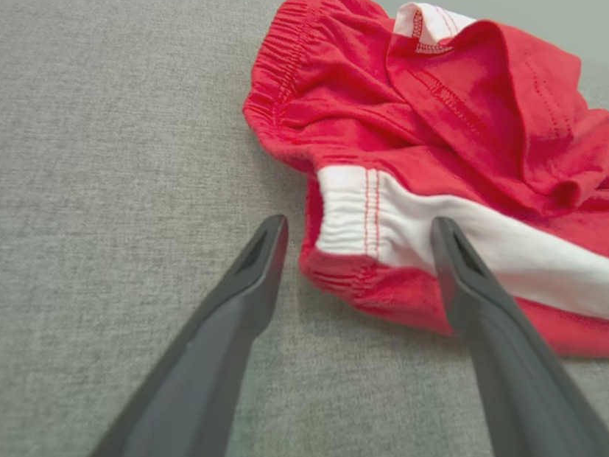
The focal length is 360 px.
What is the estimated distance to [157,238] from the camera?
129 mm

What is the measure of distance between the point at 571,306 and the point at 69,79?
9.11 inches

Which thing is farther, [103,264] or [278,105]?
[278,105]

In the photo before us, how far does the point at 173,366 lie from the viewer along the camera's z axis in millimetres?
67

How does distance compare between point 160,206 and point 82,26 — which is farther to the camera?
point 82,26

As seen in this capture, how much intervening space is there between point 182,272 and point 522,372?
0.101 metres

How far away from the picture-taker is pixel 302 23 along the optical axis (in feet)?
0.557

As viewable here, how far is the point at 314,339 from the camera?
118mm

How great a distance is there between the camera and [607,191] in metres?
0.157

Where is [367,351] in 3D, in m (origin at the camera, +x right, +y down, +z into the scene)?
(0.021, 0.040, 0.119)

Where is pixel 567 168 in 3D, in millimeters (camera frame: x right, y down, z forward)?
(116, -26, 143)

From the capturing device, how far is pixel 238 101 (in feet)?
0.588

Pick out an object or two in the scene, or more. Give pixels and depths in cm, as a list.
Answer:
- garment [467, 117]: 14.6 cm

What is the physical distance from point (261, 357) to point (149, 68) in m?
0.153

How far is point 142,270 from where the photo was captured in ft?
0.401

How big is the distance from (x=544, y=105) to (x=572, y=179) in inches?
1.29

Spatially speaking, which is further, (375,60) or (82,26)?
(82,26)

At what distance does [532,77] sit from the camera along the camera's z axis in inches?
5.34
